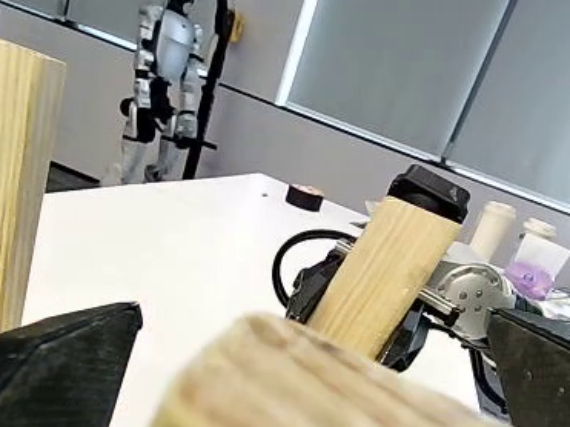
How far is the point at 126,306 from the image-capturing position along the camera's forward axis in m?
0.096

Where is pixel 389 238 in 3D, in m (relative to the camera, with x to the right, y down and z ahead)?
(0.054, 0.013, 0.239)

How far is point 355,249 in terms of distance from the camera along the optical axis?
0.251 m

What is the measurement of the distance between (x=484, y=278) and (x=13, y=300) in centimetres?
26.0

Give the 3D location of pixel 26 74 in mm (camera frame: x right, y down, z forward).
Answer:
(-86, -45, 174)

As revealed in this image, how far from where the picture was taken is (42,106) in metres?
0.182

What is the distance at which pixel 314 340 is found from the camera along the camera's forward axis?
67 mm

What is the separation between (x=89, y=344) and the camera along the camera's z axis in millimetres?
79

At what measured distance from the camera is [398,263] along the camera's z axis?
237 mm

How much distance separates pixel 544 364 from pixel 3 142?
182 mm

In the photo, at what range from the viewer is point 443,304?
292mm

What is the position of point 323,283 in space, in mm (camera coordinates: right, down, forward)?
(22, 40, 260)

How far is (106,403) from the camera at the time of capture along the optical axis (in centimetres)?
8.4

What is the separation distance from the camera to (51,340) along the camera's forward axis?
71 millimetres
